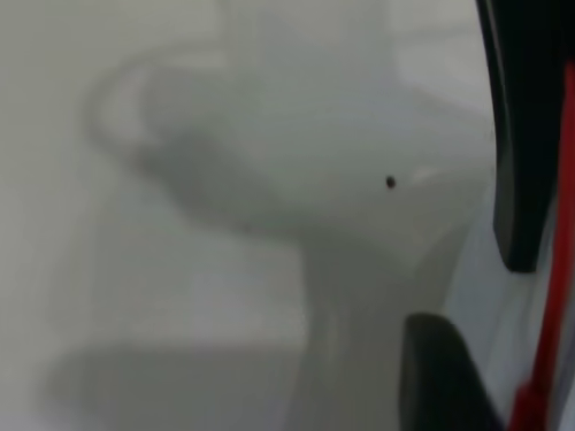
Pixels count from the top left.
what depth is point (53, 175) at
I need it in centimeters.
26.0 cm

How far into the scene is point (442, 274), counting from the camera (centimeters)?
27.8 cm

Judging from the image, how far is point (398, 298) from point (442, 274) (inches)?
0.8 in

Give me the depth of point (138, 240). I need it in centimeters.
26.1 cm

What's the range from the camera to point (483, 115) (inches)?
11.6 in

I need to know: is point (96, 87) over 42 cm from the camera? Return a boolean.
false

